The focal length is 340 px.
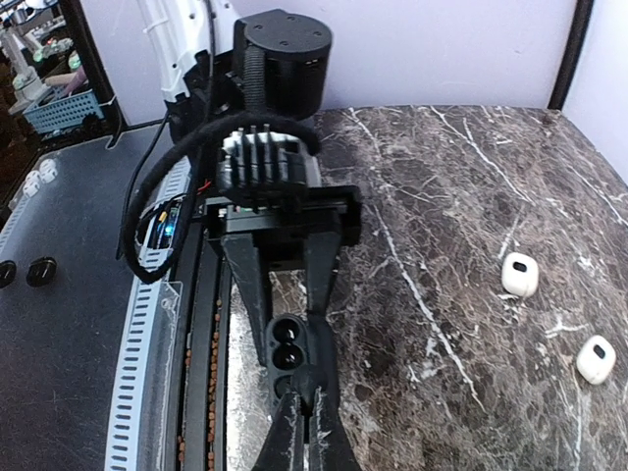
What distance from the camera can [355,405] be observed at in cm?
27.7

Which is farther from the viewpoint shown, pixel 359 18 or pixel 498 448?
pixel 359 18

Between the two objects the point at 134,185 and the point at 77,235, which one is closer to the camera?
the point at 77,235

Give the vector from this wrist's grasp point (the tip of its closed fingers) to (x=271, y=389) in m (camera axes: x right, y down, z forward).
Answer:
(-0.018, 0.030, 0.074)

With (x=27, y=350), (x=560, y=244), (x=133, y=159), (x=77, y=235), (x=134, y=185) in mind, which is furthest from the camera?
(x=133, y=159)

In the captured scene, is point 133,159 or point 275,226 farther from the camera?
point 133,159

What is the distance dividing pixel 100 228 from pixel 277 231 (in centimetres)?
38.2

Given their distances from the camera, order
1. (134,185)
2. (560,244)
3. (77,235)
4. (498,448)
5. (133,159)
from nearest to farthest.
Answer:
(498,448), (560,244), (77,235), (134,185), (133,159)

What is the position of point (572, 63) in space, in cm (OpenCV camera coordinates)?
(60.6, -39.1, 52.2)

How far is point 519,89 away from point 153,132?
80.8cm

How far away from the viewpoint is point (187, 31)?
237 mm

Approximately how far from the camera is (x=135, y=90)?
0.58 m

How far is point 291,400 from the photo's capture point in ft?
0.28

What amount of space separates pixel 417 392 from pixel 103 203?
516 millimetres

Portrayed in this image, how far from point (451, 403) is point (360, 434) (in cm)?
9.0

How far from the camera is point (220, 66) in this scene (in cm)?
25.3

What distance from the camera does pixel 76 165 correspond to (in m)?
0.57

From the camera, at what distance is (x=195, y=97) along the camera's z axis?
0.874 ft

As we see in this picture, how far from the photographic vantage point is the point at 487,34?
527mm

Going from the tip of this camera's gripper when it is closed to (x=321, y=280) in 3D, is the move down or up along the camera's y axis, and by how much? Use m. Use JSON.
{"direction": "up", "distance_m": 0.028}

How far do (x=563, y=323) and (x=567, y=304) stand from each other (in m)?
0.03

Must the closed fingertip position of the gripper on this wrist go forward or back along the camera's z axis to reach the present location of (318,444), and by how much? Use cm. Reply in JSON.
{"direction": "back", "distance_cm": 2.8}

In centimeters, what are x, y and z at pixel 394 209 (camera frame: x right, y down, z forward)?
(11.7, -3.5, 42.6)

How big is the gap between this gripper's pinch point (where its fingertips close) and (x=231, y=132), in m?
0.10

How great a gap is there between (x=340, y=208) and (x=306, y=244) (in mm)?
34

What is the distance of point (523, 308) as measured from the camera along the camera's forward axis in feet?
1.04

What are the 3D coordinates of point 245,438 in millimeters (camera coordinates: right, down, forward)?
(-53, 182, 263)
